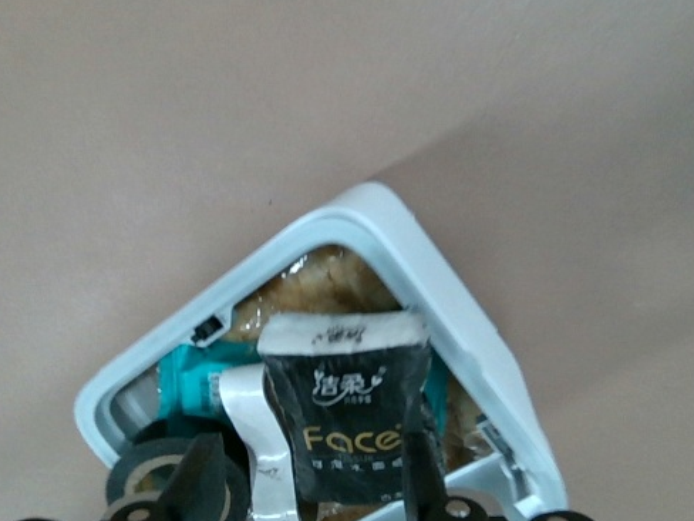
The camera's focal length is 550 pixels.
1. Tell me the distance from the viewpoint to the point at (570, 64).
It's roughly 26.7 cm from the lens.
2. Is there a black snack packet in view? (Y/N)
Y
